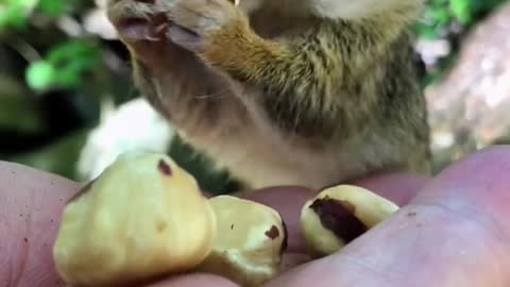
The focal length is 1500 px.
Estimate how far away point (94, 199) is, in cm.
20.5
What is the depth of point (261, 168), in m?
0.32
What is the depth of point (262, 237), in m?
0.22
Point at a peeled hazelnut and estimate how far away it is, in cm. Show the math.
Position in the image: (341, 217)
Edge pixels: (303, 234), (386, 199)
Size in the image = √((386 − 303)² + (234 − 199)²) = 90 px
Physical size ≈ 1.4 cm
Distance from the camera = focal length × physical size / size in the image = 1500 × 1.4 / 90 = 23.3 cm
